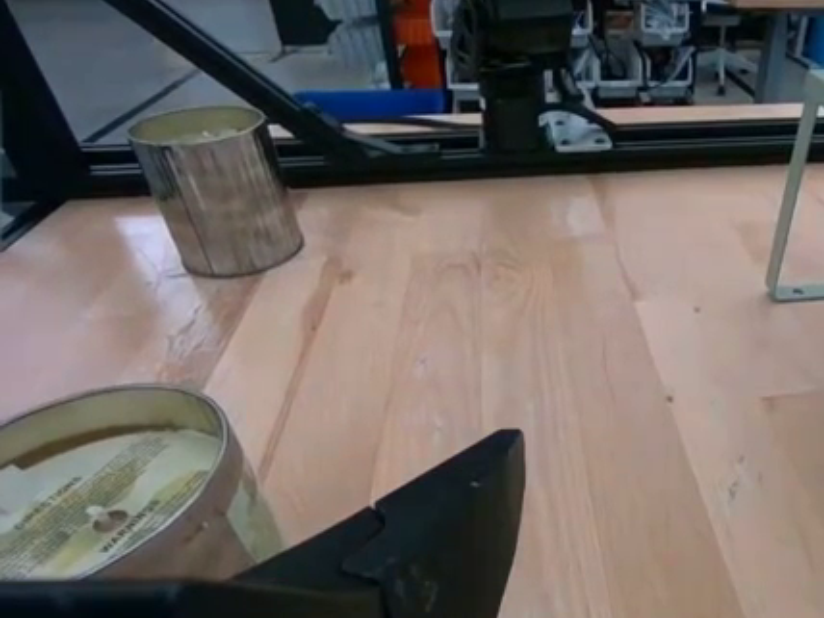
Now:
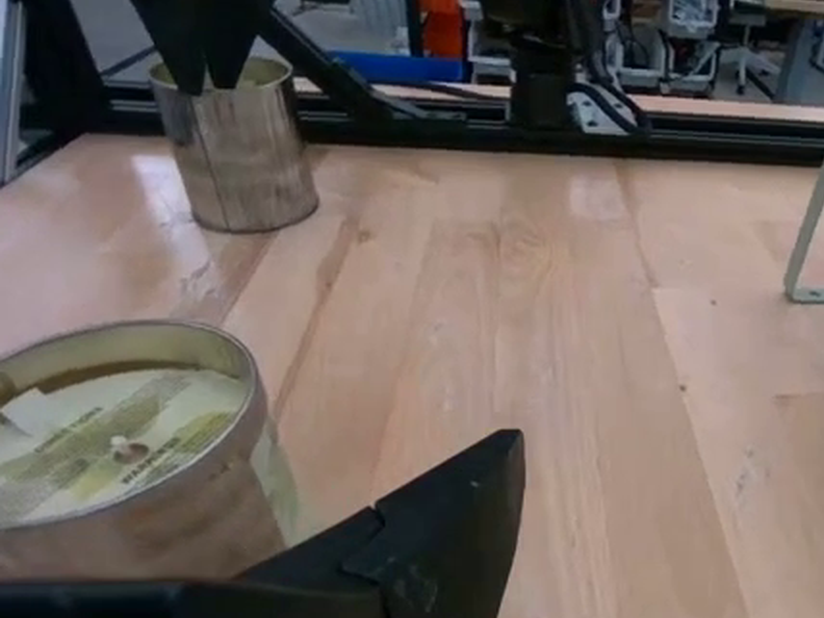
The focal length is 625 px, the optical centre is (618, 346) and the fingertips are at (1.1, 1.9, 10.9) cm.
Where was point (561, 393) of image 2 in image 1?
[548, 416]
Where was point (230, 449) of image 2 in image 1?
[204, 508]
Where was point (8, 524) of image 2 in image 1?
out of view
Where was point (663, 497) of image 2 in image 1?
[655, 513]
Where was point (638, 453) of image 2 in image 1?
[628, 470]
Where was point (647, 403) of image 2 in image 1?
[635, 418]
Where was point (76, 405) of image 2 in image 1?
[54, 477]
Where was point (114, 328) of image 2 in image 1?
[86, 397]
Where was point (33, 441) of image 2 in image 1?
[13, 518]
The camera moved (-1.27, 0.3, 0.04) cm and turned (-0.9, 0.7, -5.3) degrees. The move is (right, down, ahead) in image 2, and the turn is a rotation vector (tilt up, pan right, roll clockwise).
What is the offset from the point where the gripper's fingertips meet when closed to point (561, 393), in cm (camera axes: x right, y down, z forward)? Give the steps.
In image 1: (548, 416)
Lens distortion: small
Without the rotation = (548, 416) rotated by (0.9, -0.7, 5.3) degrees = (535, 399)
Disparity in x = 535 - 561 = -26 px
Pixels from centre = 535 - 618 = -83 px
Depth = (focal length * move right - pixels from centre * move ahead) / disparity = (625 * (-1.27) - (-83) * 0.04) / (-26) = (-793.75 - (-3.32)) / (-26) = -790.43 / (-26) = 30.4 cm
Right of the camera = (x - centre x) * depth / focal length = (561 - 618) * 30.4 / 625 = -2.8 cm
Down from the camera = (y - centre y) * depth / focal length = (393 - 346) * 30.4 / 625 = 2.3 cm
From the fingertips = (right, down, depth) - fingertips = (-2.8, 2.3, 30.4) - (1.1, 1.9, 10.9) = (-3.9, 0.4, 19.5) cm
Would the fingertips close on that exact spot? no
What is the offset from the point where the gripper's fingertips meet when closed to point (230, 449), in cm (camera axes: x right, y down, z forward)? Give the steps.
In image 1: (204, 508)
Lens distortion: small
Without the rotation = (204, 508) rotated by (0.9, -0.7, 5.3) degrees = (182, 459)
Disparity in x = 182 - 230 = -48 px
Pixels from centre = 182 - 618 = -436 px
Depth = (focal length * move right - pixels from centre * move ahead) / disparity = (625 * (-1.27) - (-436) * 0.04) / (-48) = (-793.75 - (-17.44)) / (-48) = -776.31 / (-48) = 16.2 cm
Right of the camera = (x - centre x) * depth / focal length = (230 - 618) * 16.2 / 625 = -10.1 cm
Down from the camera = (y - centre y) * depth / focal length = (449 - 346) * 16.2 / 625 = 2.7 cm
From the fingertips = (right, down, depth) - fingertips = (-10.1, 2.7, 16.2) - (1.1, 1.9, 10.9) = (-11.2, 0.8, 5.3) cm
Would the fingertips close on that exact spot? no
